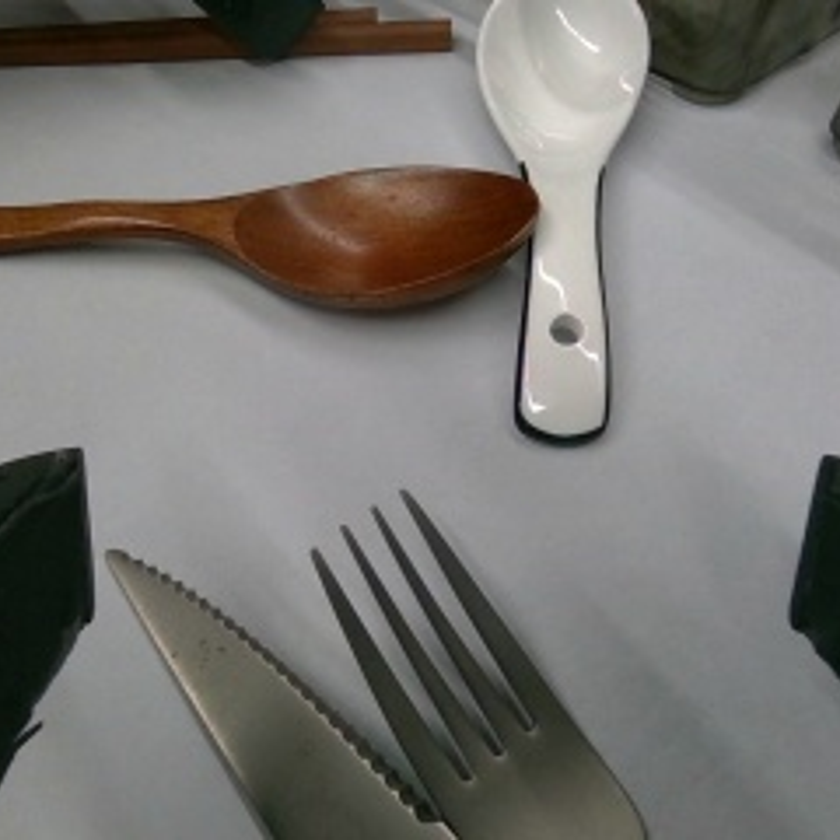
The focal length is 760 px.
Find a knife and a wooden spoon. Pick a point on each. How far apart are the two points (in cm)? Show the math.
Knife: at (320, 792), depth ≈ 10.8 cm
Wooden spoon: at (376, 236), depth ≈ 15.8 cm
Offset across the image ≈ 9.2 cm
Depth offset = 15.8 − 10.8 = 5.0 cm
Total distance = √(offset across the image² + depth offset²) = √(9.2² + 5.0²) = 10.5 cm
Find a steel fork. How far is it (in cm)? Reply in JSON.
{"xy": [519, 782], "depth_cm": 10.7}
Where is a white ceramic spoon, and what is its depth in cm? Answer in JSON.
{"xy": [561, 47], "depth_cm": 19.3}
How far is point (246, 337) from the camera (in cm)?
16.2
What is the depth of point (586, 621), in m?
0.121
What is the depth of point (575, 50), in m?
0.192
